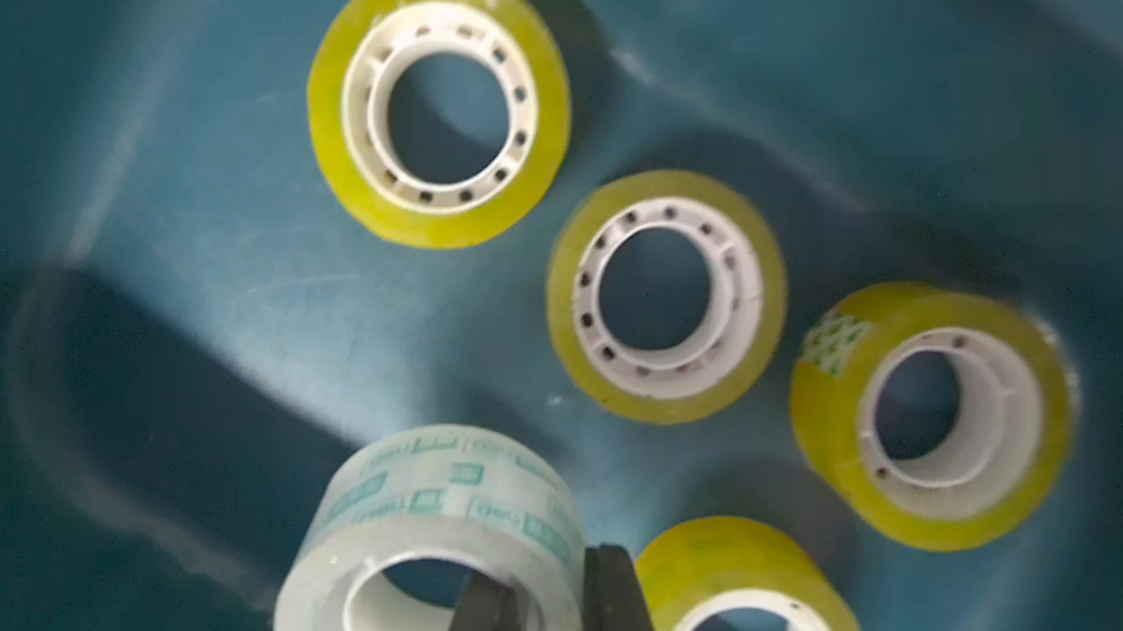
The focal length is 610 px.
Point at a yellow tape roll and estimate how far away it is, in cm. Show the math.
Position in the image: (434, 8)
Opposite edges: (309, 106), (570, 106)
Size in the image = 570 − 309 = 261 px
Physical size ≈ 4.9 cm
Distance from the camera = focal length × physical size ÷ size in the image = 610 × 4.9 ÷ 261 = 11.5 cm
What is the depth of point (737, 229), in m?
0.12
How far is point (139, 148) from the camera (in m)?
0.13
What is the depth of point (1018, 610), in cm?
13.5
